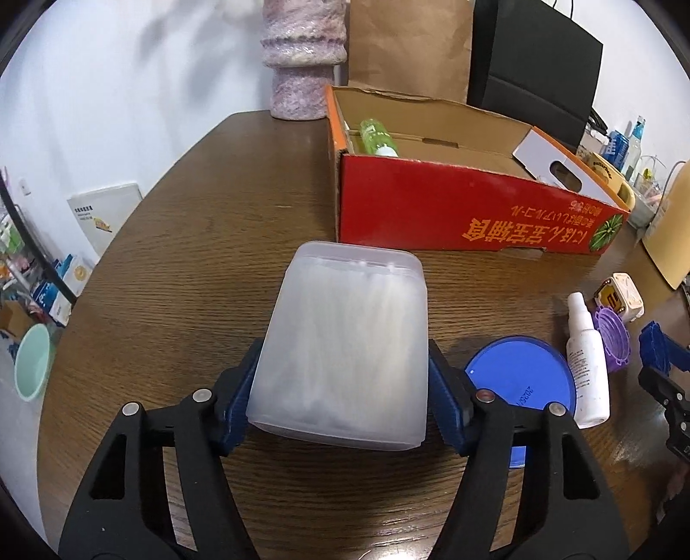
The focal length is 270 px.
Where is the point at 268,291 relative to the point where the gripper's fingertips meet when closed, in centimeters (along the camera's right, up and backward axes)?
(-4.3, 2.4, -2.1)

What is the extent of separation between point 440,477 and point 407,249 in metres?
0.141

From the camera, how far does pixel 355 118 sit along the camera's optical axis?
29.9 cm

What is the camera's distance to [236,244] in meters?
0.176

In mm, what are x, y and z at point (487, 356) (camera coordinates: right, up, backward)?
(66, -39, -105)

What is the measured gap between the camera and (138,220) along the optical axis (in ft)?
0.634

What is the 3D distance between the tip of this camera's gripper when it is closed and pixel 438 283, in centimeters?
7.4

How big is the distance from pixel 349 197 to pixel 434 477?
147mm

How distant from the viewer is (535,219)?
156 mm

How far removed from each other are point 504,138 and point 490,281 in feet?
0.972

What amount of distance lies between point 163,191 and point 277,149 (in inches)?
5.49

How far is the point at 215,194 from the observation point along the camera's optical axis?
0.218 meters

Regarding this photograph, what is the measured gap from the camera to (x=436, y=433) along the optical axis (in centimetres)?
10.2

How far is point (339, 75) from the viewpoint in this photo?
0.366m

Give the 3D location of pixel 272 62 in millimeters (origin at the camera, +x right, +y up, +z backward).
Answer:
(-98, 294, -274)

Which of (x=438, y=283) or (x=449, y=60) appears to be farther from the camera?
(x=449, y=60)

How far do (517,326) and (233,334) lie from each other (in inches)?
6.76

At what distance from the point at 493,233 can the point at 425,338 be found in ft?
0.390

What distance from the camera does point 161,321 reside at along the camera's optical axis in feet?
0.431

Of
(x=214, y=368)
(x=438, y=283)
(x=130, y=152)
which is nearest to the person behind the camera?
(x=214, y=368)

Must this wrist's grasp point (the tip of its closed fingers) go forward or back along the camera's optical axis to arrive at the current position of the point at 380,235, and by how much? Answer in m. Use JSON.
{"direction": "forward", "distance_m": 0.034}

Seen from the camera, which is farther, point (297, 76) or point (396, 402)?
point (297, 76)

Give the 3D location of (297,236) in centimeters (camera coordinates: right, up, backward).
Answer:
(-3.2, 2.5, -18.3)

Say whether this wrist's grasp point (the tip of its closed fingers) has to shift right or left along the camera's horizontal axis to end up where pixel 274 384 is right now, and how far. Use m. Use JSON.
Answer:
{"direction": "left", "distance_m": 0.022}

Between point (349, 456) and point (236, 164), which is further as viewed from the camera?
point (236, 164)

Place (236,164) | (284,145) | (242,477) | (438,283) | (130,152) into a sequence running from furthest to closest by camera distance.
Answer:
(130,152) > (284,145) > (236,164) > (438,283) > (242,477)

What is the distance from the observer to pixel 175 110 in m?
0.403
